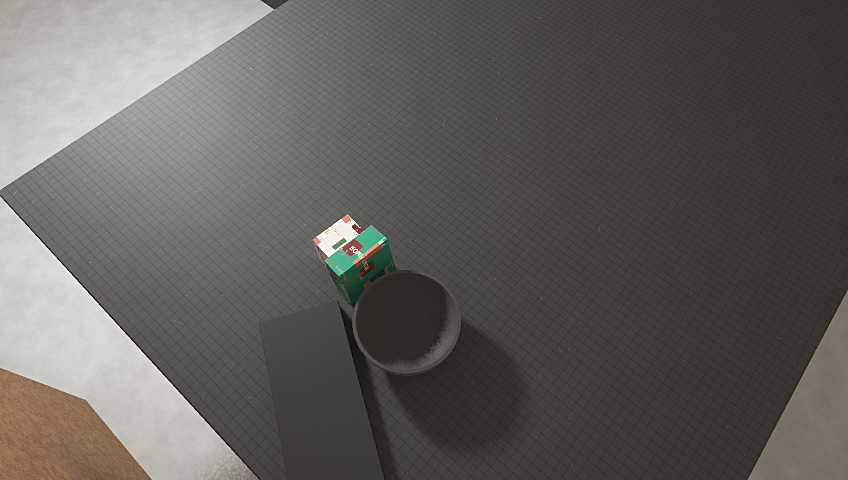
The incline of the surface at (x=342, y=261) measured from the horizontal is 10°.
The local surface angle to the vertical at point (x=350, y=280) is 10°.
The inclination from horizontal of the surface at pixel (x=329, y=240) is 0°.
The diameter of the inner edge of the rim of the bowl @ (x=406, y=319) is 5.0in.
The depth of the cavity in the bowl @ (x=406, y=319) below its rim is 1.7in.
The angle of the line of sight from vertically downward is 28°.
